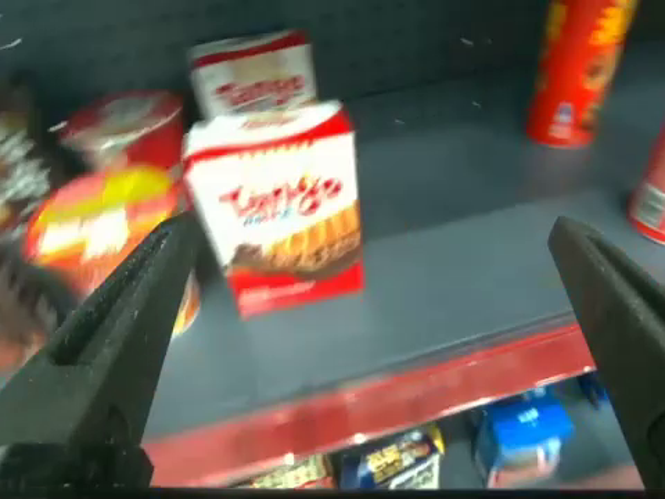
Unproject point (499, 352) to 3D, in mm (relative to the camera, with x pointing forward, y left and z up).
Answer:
(313, -117, -72)

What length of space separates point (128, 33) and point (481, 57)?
39.5 cm

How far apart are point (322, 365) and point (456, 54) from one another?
41.4 centimetres

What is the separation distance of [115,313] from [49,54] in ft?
1.323

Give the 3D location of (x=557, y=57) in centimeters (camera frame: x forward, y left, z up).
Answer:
(42.3, -21.2, 18.1)

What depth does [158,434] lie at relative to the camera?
28.6 centimetres

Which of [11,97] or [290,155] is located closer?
[290,155]

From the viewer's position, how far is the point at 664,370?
7.8 cm

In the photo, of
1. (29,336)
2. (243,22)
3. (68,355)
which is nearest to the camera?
(68,355)

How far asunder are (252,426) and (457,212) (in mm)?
259

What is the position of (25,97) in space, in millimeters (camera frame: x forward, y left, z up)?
(382, 260, 129)

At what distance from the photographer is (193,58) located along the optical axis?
39.8 cm

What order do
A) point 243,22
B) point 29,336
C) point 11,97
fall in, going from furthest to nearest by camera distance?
point 243,22 > point 11,97 > point 29,336

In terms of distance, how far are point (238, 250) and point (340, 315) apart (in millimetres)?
94

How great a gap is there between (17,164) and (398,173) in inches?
13.90

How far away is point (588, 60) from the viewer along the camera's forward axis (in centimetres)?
41.3

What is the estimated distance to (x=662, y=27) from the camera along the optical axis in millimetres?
604

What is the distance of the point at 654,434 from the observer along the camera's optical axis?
0.081 meters

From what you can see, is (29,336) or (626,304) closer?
(626,304)

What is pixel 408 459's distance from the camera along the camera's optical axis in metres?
0.519

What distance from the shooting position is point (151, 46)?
1.337 feet

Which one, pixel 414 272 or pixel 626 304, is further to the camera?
pixel 414 272

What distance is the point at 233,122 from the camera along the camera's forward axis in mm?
284
